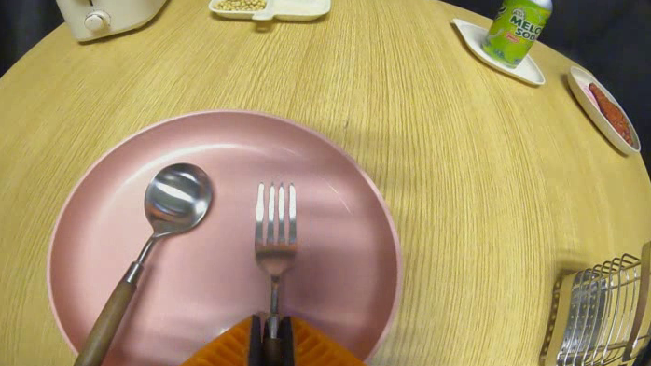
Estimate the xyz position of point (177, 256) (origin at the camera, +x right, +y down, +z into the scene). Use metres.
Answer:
(-0.090, 0.052, 0.168)

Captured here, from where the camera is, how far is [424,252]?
199mm

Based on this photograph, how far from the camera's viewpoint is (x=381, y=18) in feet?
1.223

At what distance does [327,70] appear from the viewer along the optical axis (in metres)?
0.285

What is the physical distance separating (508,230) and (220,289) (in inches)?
8.79

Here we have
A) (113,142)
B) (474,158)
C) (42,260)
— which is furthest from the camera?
(474,158)

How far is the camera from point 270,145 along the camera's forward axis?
0.211m

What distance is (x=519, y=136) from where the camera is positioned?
27.8 cm

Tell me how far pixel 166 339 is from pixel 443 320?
0.177 metres

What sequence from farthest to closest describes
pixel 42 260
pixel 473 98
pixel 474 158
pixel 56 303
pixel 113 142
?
1. pixel 473 98
2. pixel 474 158
3. pixel 113 142
4. pixel 42 260
5. pixel 56 303

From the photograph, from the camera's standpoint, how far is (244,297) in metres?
0.163

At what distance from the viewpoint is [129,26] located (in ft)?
0.919

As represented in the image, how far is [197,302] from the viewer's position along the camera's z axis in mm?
156

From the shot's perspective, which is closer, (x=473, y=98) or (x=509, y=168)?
(x=509, y=168)

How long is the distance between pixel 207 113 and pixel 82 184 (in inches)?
4.05

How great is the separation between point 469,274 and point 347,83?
215 mm

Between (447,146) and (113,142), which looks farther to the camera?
(447,146)

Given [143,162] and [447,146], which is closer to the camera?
[143,162]

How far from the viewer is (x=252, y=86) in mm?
261

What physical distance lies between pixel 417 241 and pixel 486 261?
62 millimetres

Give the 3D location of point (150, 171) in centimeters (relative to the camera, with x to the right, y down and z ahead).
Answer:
(-12.0, -1.1, 18.7)

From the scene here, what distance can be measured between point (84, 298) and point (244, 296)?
10.7 cm

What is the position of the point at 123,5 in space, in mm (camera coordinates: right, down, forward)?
(-228, -258, 248)
